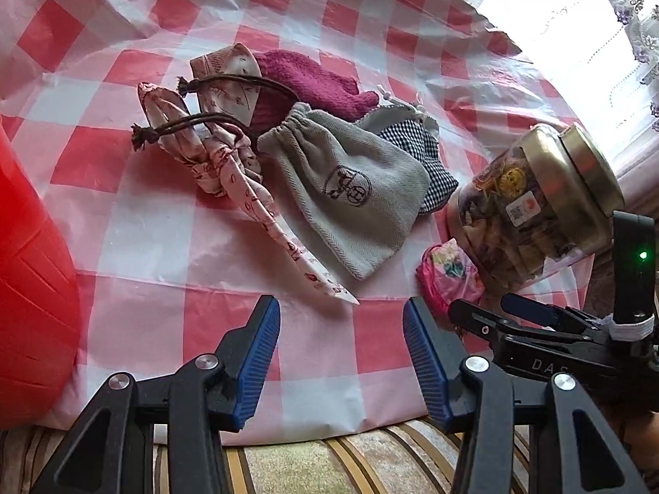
Longest visible extent of the grey drawstring pouch at column 357, row 189, in m? 0.125
I want to know how far the grey drawstring pouch at column 357, row 189 is from the camera. In m, please. 0.219
